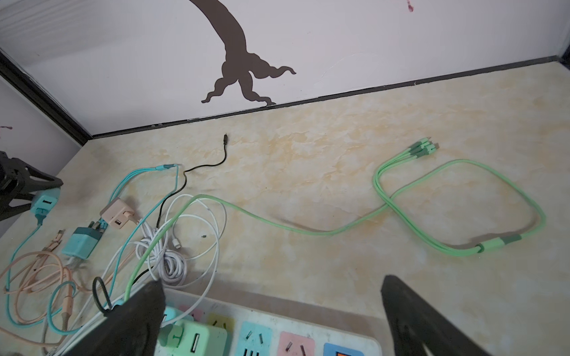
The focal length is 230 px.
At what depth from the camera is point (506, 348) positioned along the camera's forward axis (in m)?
0.214

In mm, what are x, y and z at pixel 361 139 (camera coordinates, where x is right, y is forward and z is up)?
(129, 391, 64)

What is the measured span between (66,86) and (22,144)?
18.7 centimetres

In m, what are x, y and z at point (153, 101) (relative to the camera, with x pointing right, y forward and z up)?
(-0.363, 0.585, 0.198)

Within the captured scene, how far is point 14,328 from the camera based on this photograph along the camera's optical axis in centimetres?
33.9

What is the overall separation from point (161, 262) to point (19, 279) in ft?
1.058

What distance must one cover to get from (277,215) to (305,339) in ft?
0.494

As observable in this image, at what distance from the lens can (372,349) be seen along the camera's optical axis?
0.690 feet

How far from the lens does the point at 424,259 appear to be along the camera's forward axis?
26.6cm

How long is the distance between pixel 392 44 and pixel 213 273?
1.635 feet

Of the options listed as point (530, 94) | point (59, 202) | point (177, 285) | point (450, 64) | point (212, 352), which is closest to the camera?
point (212, 352)

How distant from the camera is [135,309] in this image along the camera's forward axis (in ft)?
0.253

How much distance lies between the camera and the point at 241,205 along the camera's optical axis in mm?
370

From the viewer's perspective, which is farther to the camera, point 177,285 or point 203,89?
point 203,89

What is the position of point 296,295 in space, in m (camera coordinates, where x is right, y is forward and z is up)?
(0.013, 0.275, -0.128)

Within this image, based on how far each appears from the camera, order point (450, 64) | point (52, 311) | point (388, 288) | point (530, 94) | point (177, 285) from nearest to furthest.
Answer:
point (388, 288) → point (177, 285) → point (52, 311) → point (530, 94) → point (450, 64)

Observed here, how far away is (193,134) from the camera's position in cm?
53.2

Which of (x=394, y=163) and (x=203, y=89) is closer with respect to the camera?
(x=394, y=163)

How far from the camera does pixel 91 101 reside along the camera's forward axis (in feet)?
1.971

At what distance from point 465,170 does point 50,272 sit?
0.683 meters

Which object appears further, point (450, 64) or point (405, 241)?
point (450, 64)

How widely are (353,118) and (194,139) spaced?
0.357 meters

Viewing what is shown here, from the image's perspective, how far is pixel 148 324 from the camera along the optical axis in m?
0.084
